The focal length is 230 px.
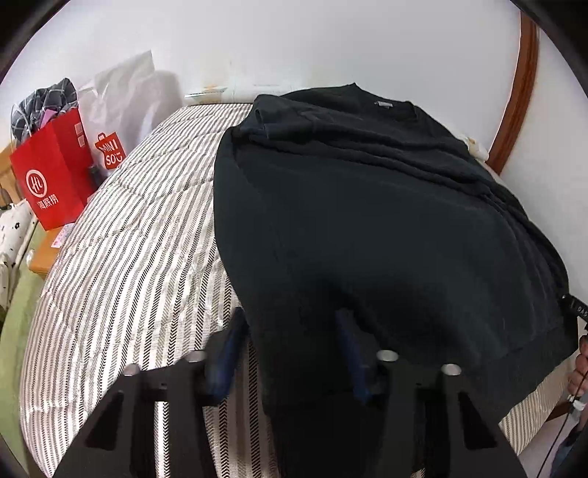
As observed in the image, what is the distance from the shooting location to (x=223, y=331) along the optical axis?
0.310 feet

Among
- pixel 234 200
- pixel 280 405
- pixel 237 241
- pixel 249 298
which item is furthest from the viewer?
pixel 234 200

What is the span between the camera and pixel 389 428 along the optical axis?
4.2cm

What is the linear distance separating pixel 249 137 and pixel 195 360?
0.241 metres

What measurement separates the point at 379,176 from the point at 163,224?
8.50 inches

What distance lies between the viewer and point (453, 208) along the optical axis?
7.99 inches

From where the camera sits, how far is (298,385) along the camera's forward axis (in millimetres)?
97

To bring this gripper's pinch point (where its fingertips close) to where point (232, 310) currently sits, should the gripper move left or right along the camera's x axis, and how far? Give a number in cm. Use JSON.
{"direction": "left", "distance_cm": 3.3}

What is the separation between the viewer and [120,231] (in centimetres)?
15.6

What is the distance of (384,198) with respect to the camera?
19.1 cm

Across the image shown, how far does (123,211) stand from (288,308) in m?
0.181

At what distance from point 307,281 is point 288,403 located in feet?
0.224

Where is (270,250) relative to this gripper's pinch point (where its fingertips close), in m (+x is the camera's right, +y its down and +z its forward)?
(-0.011, -0.036, 0.005)

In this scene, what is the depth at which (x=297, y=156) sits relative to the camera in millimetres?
229

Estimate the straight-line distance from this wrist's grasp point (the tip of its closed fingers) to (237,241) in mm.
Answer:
53

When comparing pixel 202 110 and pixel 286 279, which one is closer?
pixel 286 279

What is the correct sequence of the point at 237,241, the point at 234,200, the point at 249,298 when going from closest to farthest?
the point at 249,298 < the point at 237,241 < the point at 234,200

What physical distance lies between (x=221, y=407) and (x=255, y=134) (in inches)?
10.29

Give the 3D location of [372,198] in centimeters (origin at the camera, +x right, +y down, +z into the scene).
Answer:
(7.4, -5.0, 19.0)

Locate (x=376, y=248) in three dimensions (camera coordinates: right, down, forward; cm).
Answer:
(6.1, -0.3, 15.2)

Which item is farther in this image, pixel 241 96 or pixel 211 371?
pixel 241 96

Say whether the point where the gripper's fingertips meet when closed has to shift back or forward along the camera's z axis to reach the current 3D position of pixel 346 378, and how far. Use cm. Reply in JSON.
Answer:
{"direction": "back", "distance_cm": 3.0}

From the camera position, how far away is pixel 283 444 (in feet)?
0.261

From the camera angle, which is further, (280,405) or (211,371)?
(280,405)

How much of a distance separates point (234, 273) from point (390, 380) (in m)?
0.097

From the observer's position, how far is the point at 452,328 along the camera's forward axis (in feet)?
0.388

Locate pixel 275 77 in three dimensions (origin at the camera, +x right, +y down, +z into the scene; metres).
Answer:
(-0.032, -0.397, 0.397)
